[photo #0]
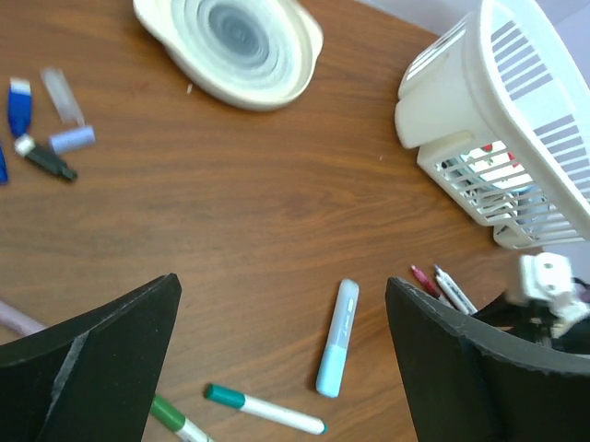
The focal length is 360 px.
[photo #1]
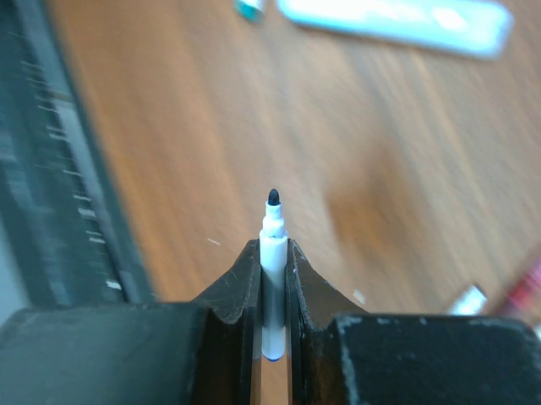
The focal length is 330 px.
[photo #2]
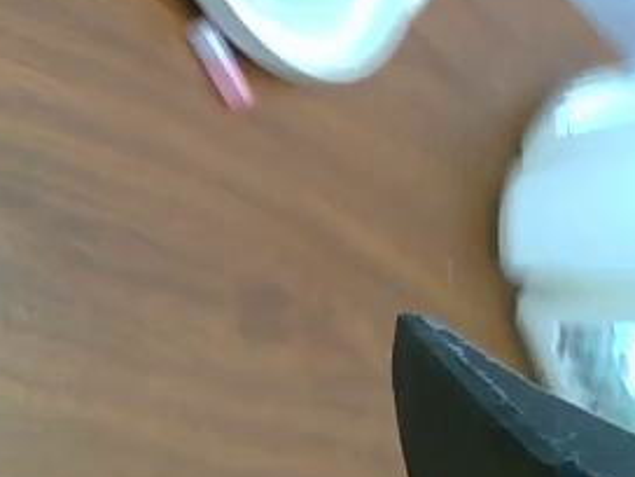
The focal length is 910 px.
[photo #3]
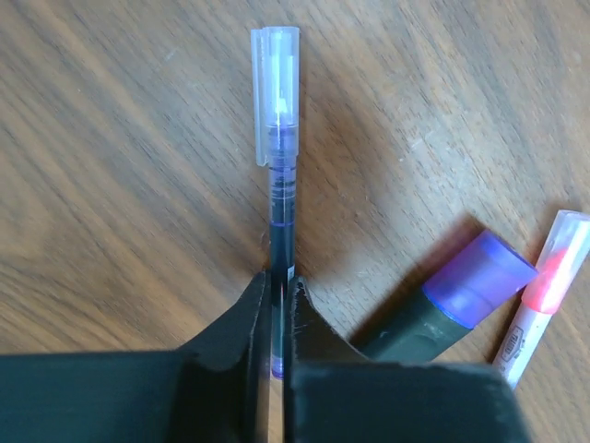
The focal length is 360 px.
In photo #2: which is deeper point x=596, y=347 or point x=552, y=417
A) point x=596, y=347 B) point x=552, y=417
A) point x=596, y=347
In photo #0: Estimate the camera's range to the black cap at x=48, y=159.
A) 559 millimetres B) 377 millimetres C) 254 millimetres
C) 254 millimetres
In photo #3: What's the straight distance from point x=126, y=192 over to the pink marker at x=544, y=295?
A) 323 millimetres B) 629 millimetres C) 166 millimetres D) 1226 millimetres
C) 166 millimetres
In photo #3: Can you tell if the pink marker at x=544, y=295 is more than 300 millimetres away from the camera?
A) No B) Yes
A) No
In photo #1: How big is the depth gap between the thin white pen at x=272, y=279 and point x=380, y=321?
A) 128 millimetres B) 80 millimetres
B) 80 millimetres
